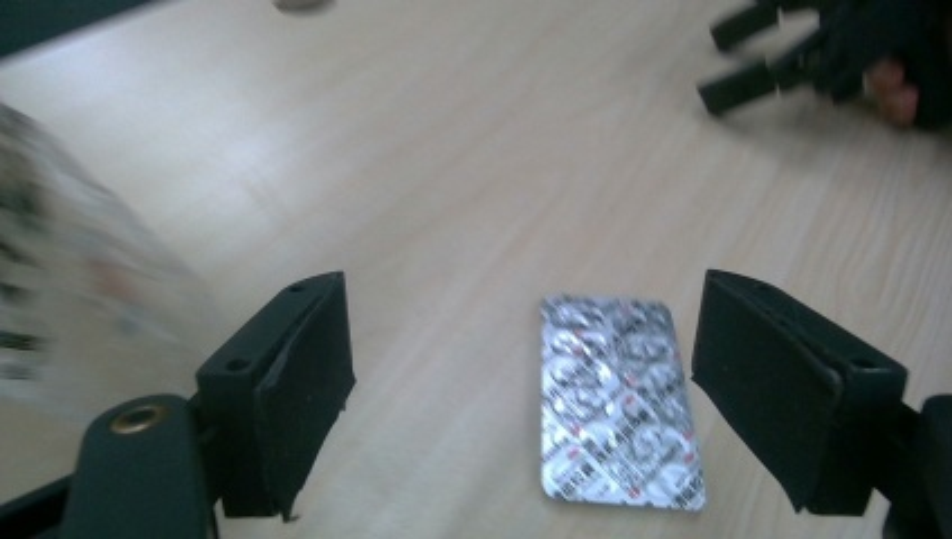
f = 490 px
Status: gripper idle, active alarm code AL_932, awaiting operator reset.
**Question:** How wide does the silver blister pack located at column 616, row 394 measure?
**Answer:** 5.8 cm

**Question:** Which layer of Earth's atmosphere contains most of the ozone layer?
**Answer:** Most of the ozone layer is found in the stratosphere.

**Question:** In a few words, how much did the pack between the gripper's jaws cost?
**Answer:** Can't tell from the photo.

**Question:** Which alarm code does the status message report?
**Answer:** The active alarm code is AL_932.

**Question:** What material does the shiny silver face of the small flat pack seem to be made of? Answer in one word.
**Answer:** Foil

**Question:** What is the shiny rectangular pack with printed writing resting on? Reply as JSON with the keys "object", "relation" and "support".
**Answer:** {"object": "shiny rectangular pack", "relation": "on", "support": "pale wood-grain surface"}

